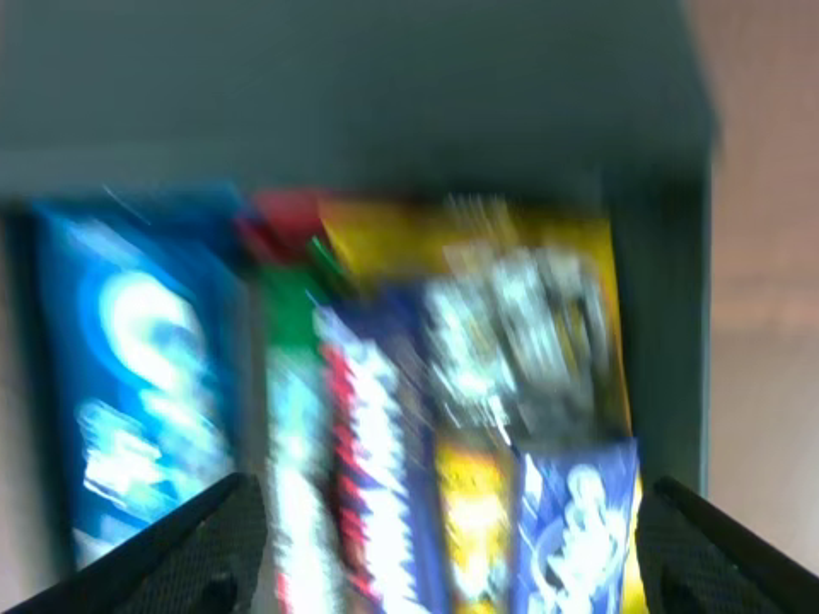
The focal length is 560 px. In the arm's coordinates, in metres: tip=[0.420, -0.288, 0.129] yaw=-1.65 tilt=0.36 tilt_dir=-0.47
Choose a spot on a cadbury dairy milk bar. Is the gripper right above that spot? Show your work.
Cadbury dairy milk bar: at (371, 333)
Going straight down, the gripper lands at: (408, 391)
Error right in the picture ≈ -0.010 m
Error up in the picture ≈ 0.017 m
Picture right, in the arm's axes = (cos(yaw), sin(yaw)) = (cos(-1.65), sin(-1.65)) = (-0.079, -0.997)
Picture up, in the arm's axes = (-sin(yaw), cos(yaw)) = (0.997, -0.079)
Move = error right · picture right + error up · picture up = -0.010 · (-0.079, -0.997) + 0.017 · (0.997, -0.079) = (0.018, 0.009) m
Goal = tip + move = (0.420, -0.288) + (0.018, 0.009) = (0.438, -0.279) m
Distance to move = √(0.018² + 0.009²) = 0.02012 m
Lined up (within 0.02 m)? 0.02012 ≥ 0.02, so no
